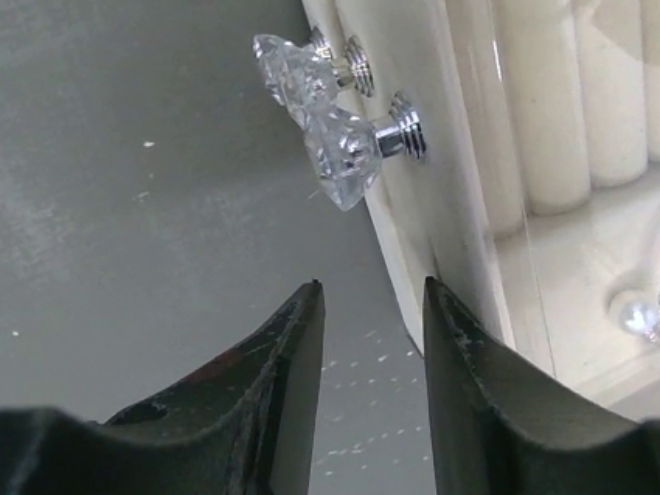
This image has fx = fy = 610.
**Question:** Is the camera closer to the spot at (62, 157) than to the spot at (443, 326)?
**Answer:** No

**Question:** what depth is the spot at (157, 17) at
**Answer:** 166 millimeters

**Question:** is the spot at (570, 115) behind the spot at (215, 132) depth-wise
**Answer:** No

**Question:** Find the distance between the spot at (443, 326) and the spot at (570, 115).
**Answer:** 48 millimeters

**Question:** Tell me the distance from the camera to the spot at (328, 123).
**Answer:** 124 millimeters

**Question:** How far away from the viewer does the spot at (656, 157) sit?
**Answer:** 127 millimeters

